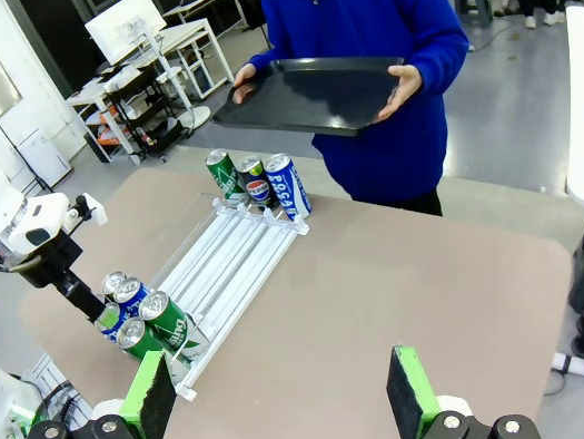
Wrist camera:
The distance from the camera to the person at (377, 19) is 0.673 meters.
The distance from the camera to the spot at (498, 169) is 1.933 meters.
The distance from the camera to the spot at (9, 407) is 0.745 meters.
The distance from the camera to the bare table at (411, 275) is 0.620 meters.
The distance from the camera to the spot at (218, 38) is 5.172 meters.
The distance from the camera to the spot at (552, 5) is 2.704 meters.
